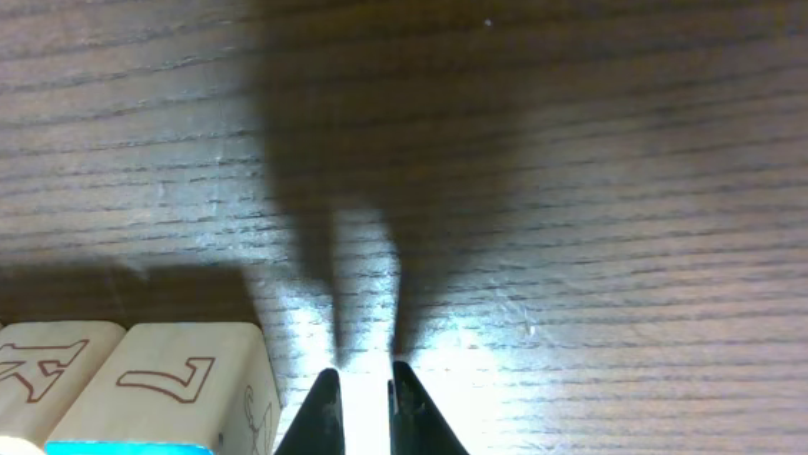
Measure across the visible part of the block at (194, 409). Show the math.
Physical size ≈ 4.1 cm
Endpoints: (70, 409), (279, 409)
Size in pixels = 279 - 70 = 209 px
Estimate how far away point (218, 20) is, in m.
0.071
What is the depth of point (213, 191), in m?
0.085
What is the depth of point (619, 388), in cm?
9.9
